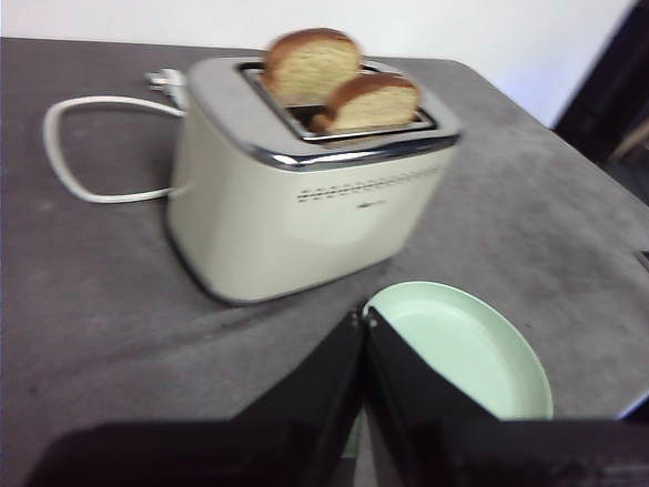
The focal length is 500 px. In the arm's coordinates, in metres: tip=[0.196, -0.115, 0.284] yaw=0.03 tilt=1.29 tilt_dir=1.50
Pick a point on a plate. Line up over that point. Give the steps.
Plate: at (466, 347)
Going straight down, the gripper lands: below the picture
Error right in the picture ≈ 0.200 m
Error up in the picture ≈ 0.244 m
Picture right, in the arm's axes = (cos(yaw), sin(yaw)) = (cos(0.03), sin(0.03)) = (1.000, 0.030)
Picture up, in the arm's axes = (-sin(yaw), cos(yaw)) = (-0.030, 1.000)
Move = error right × picture right + error up × picture up = 0.200 × (1.000, 0.030) + 0.244 × (-0.030, 1.000) = (0.193, 0.250) m
Target = tip + move = (0.196, -0.115) + (0.193, 0.250) = (0.389, 0.135) m
Distance to move = √(0.193² + 0.250²) = 0.316 m
Lined up to begin with (within 0.02 m)? 0.316 ≥ 0.02, so no
